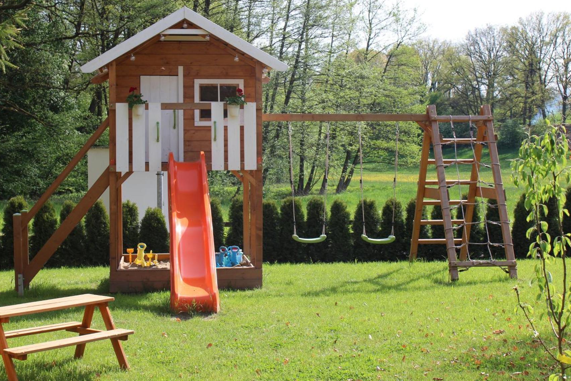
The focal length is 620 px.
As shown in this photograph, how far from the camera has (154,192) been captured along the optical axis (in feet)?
54.3

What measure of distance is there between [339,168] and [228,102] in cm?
1806

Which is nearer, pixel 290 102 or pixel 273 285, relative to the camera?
pixel 273 285

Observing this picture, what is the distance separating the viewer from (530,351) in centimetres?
604

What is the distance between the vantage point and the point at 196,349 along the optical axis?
641 cm

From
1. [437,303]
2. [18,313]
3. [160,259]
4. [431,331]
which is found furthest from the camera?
[160,259]

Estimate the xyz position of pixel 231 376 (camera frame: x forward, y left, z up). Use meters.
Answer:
(5.50, 0.48, -1.66)

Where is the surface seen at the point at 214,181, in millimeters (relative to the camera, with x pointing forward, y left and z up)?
(23716, 2735, 348)

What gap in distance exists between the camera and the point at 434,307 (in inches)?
324

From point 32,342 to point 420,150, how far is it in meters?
24.1

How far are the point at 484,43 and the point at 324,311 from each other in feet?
119

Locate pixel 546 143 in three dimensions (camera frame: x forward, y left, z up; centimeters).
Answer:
(330, -141, 25)

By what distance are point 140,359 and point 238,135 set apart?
4783 millimetres

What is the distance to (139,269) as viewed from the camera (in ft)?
33.0

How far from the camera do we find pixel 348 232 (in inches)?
567

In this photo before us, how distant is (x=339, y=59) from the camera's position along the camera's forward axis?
25.7m

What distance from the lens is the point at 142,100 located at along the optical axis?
9.98 meters

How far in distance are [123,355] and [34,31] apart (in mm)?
20047

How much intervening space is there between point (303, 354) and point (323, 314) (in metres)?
1.84

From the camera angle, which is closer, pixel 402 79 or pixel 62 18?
pixel 62 18

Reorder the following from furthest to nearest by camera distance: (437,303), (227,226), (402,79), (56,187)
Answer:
1. (402,79)
2. (227,226)
3. (56,187)
4. (437,303)

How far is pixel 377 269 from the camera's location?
1204 cm

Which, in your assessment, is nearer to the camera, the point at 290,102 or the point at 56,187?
the point at 56,187
